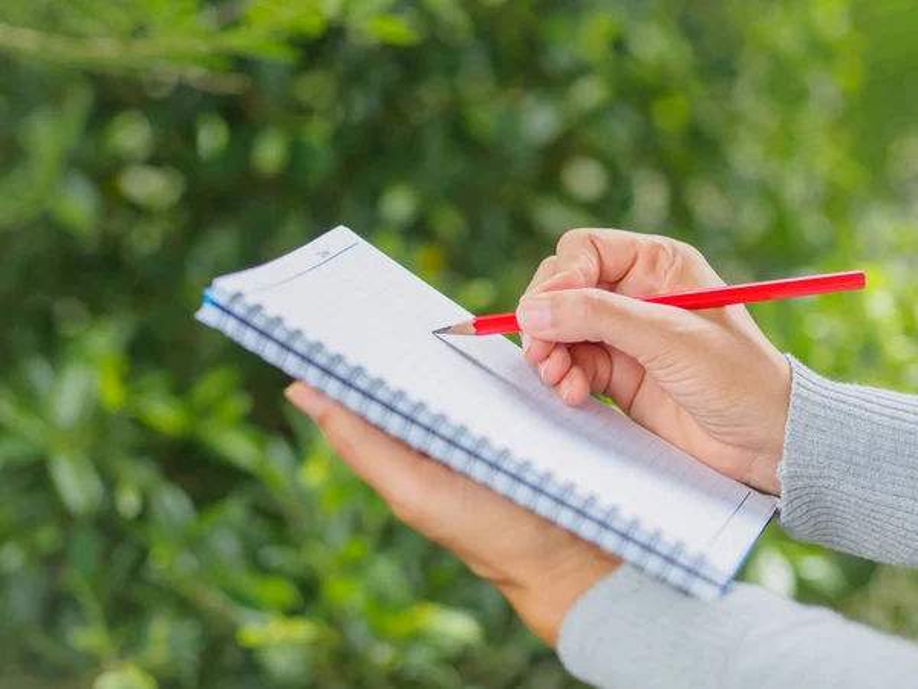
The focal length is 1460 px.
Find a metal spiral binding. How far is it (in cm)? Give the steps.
Pixel: (456, 446)
Endpoints: (208, 303), (722, 588)
Apparent span = √((722 − 208)² + (588 − 303)²) = 588 px
Physical span ≈ 20.3 cm
Distance = focal length × physical span / apparent span = 1460 × 20.3 / 588 = 50.4 cm
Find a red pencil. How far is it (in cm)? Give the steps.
Pixel: (696, 299)
Endpoints: (436, 333), (865, 277)
Apparent span = √((865 − 436)² + (333 − 277)²) = 433 px
Physical span ≈ 16.3 cm
Distance = focal length × physical span / apparent span = 1460 × 16.3 / 433 = 55.0 cm
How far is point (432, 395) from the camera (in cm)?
51.3
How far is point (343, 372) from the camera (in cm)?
50.7
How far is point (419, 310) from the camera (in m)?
0.569
